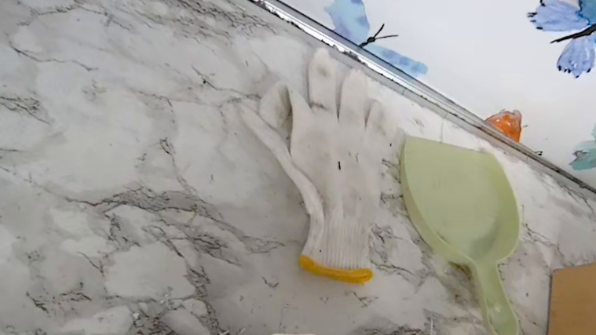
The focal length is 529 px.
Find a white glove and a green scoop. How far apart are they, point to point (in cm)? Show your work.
White glove: pixel (331, 172), depth: about 46.9 cm
Green scoop: pixel (464, 213), depth: about 55.3 cm
Offset across the image: about 13.9 cm
Depth offset = 55.3 - 46.9 = 8.4 cm
Straight-line distance = sqrt(offset across the image^2 + depth offset^2) = sqrt(13.9^2 + 8.4^2) = 16.2 cm
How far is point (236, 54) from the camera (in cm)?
46.9
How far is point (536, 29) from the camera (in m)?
0.530
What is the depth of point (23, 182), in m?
0.349
